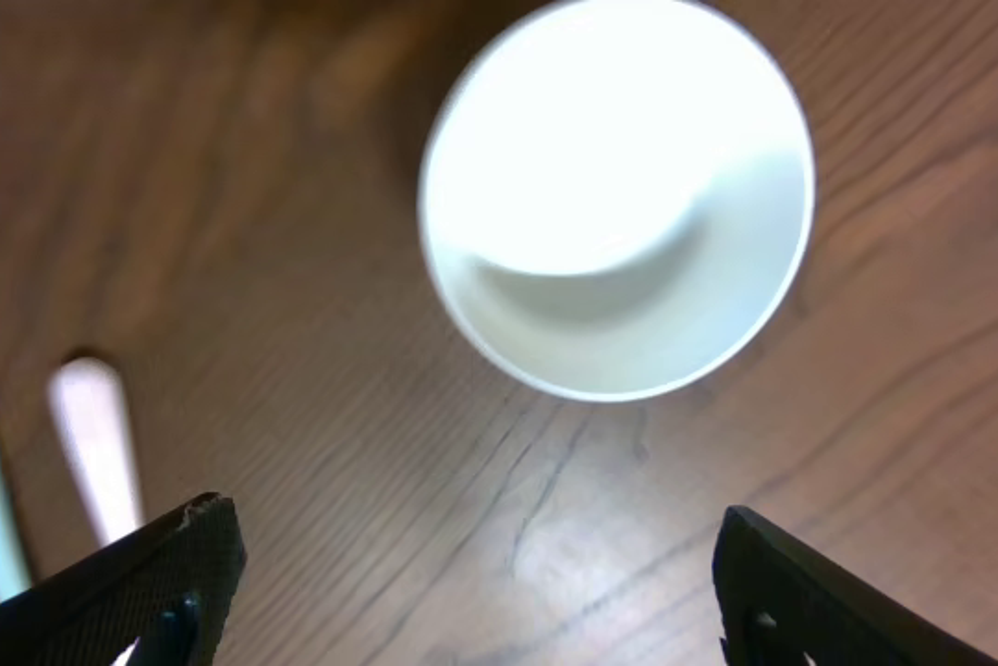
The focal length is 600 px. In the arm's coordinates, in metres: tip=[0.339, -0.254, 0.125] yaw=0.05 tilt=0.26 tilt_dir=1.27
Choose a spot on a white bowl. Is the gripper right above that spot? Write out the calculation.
White bowl: at (616, 193)
Going straight down, the gripper lands at: (438, 359)
Gap right in the image: about 0.064 m
Gap up in the image: about 0.061 m
Image right, in the arm's axes = (cos(yaw), sin(yaw)) = (cos(0.05), sin(0.05)) = (0.999, 0.050)
Image up, in the arm's axes = (-sin(yaw), cos(yaw)) = (-0.050, 0.999)
Move = gap right * image right + gap up * image up = 0.064 * (0.999, 0.050) + 0.061 * (-0.050, 0.999) = (0.061, 0.064) m
Target = tip + move = (0.339, -0.254) + (0.061, 0.064) = (0.400, -0.190) m
Length of the move = sqrt(0.061^2 + 0.064^2) = 0.088 m
Lined up (within 0.02 m)? 0.088 >= 0.02, so no
